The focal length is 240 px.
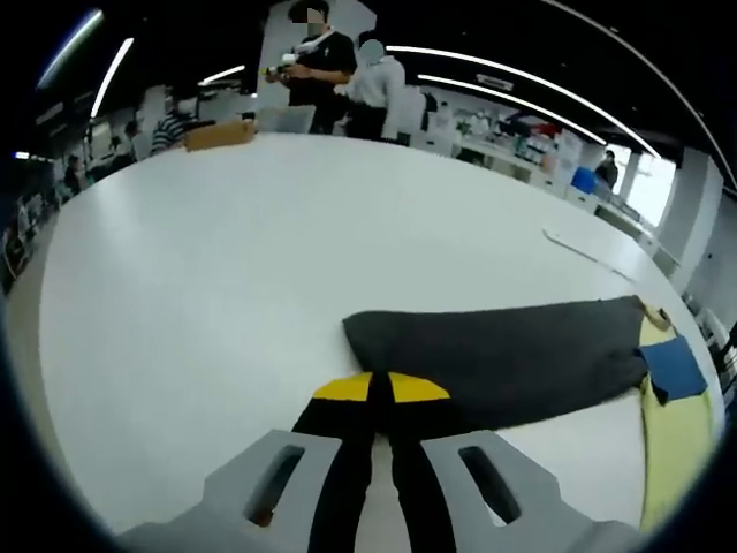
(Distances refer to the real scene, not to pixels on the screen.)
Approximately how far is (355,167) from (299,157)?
0.182 m

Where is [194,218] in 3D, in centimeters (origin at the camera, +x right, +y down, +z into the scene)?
(-26.0, -7.3, 26.5)

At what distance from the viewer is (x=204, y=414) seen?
0.093 meters

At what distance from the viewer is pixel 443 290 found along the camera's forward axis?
0.212 meters

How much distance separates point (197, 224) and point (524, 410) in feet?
1.265

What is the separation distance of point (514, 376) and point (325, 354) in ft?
0.398

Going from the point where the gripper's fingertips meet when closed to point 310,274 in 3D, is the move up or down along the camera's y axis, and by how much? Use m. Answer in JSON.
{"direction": "up", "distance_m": 0.047}

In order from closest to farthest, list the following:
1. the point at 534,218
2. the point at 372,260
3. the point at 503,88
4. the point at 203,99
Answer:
1. the point at 372,260
2. the point at 534,218
3. the point at 203,99
4. the point at 503,88

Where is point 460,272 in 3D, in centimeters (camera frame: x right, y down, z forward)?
(8.2, 0.2, 23.9)

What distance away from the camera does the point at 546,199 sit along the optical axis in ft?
2.136

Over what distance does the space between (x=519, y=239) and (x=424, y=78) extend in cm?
642.1

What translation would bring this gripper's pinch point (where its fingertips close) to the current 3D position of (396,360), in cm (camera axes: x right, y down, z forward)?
(1.2, 0.0, 0.9)

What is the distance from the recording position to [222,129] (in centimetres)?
71.0

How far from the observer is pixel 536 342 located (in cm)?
14.6

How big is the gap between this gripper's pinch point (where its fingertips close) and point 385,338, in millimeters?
25

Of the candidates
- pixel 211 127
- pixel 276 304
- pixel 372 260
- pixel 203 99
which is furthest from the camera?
pixel 203 99

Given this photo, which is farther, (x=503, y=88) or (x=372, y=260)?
(x=503, y=88)

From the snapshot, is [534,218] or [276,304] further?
[534,218]

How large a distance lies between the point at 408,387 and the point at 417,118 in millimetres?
2362

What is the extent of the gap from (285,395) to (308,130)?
1.252 meters

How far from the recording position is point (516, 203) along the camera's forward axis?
50.8cm

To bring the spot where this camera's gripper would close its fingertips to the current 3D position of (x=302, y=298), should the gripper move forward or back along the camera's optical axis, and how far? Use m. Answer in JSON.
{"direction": "forward", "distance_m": 0.057}

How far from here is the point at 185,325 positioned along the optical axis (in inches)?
5.40

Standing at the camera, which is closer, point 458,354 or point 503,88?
point 458,354

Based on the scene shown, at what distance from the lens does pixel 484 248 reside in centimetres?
29.1

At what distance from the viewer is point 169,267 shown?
181 millimetres

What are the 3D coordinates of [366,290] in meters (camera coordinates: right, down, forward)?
(-0.010, 0.016, 0.199)
